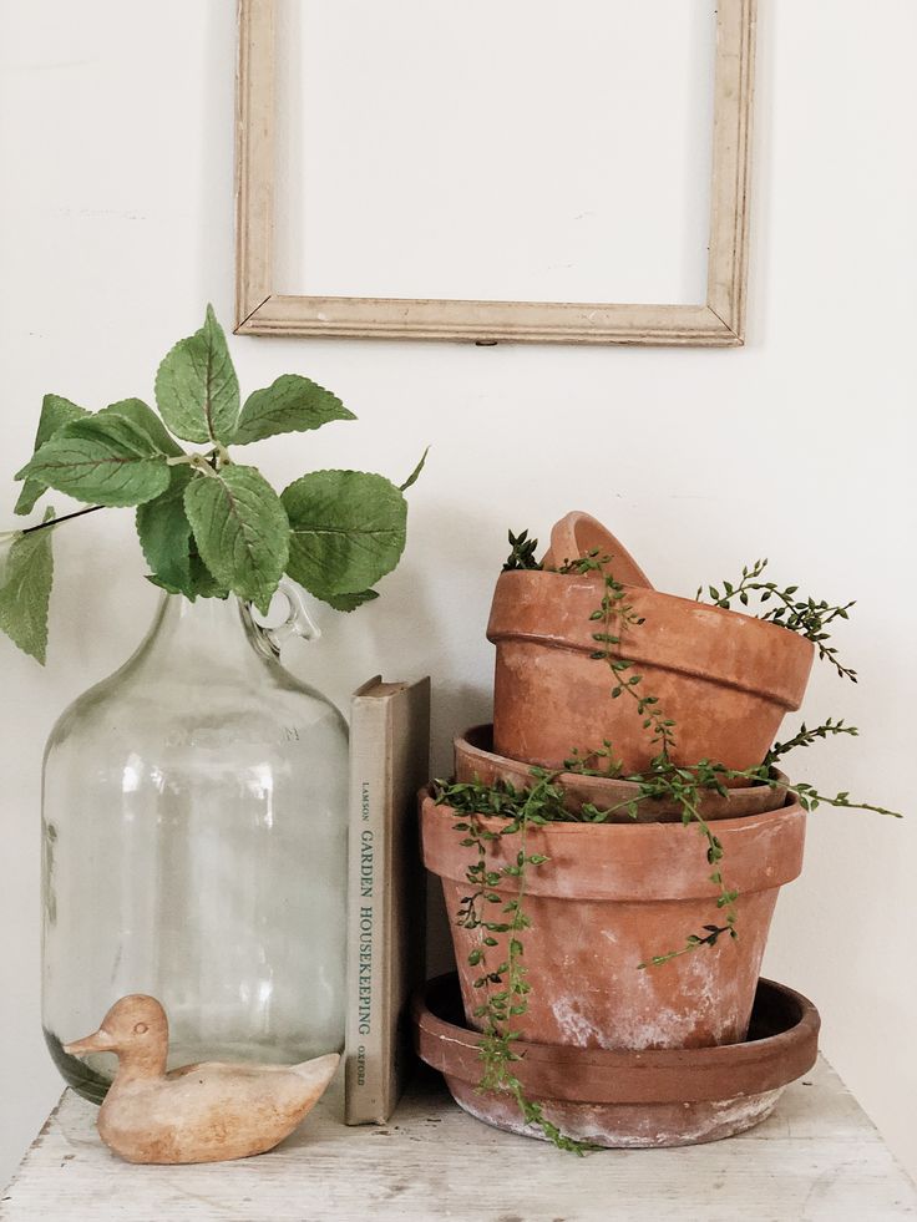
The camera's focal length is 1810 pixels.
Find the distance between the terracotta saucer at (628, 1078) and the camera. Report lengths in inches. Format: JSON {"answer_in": 33.2}
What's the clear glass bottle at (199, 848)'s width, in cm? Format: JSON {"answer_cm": 15.7}
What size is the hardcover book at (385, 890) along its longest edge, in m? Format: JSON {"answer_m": 0.217}
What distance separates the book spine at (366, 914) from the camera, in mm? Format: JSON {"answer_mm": 896}
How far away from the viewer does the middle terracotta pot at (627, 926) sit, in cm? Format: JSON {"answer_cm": 84.3}
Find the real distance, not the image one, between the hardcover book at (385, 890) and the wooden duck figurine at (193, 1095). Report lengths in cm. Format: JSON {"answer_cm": 13.5}
